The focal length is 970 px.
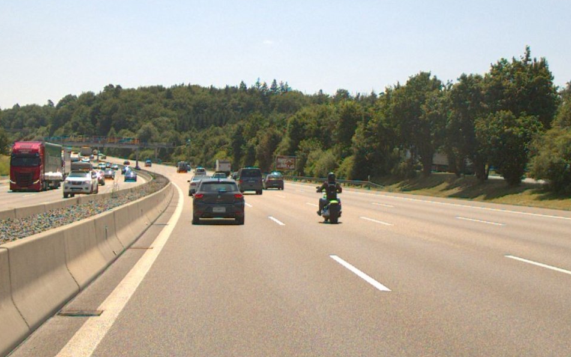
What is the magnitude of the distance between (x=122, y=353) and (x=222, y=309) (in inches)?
119

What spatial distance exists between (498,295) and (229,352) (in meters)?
5.52

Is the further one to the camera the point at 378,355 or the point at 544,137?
the point at 544,137

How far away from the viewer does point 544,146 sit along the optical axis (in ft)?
221

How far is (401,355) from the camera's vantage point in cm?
856

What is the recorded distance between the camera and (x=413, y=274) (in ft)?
51.4

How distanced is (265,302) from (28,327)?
146 inches

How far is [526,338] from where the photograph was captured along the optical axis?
9.50 m

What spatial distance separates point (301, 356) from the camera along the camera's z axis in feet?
27.7

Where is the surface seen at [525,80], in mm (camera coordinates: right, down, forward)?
(19627, -7608, 80227)

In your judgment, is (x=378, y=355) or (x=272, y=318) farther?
(x=272, y=318)

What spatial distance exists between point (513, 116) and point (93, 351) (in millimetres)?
70953

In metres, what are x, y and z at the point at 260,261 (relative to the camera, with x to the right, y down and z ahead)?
(-0.47, 1.47, 18.00)

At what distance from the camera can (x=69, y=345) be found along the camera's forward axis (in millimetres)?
8847

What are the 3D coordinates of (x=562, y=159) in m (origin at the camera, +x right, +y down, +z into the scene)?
(18.27, -1.19, 64.79)

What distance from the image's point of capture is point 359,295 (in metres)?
12.7

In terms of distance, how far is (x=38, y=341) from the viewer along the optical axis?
9036 millimetres

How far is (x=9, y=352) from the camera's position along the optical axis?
8116 mm

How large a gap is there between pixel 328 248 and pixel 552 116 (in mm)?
62628

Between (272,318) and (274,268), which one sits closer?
(272,318)

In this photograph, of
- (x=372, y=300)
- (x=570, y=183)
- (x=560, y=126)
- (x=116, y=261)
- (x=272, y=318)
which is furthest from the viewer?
(x=560, y=126)

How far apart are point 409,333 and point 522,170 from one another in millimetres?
69218

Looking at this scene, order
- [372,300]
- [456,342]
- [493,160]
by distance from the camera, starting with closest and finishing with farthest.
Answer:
[456,342] < [372,300] < [493,160]
